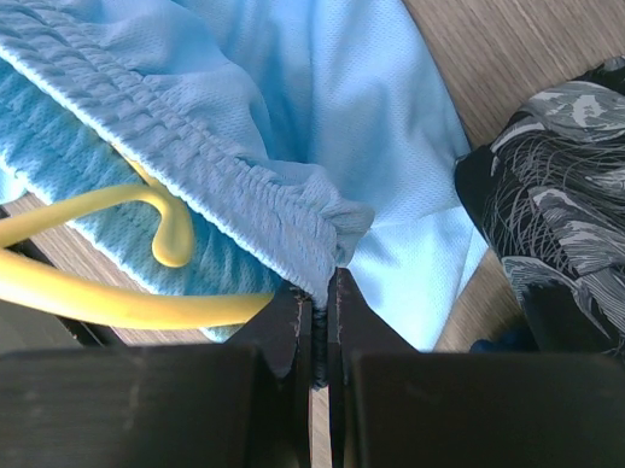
If you measured from the camera, would the spot at [608, 133] or the spot at [460, 95] be closer? -> The spot at [608, 133]
Are the camera and the spot at [266, 302] separated by more than 20 cm? Return a boolean. -> False
Does the spot at [438, 218] lie beyond 15 cm of the camera? Return a boolean. -> True
How far do you reckon the spot at [582, 4] is from the spot at [438, 218], in centimeters? -> 13.0 cm
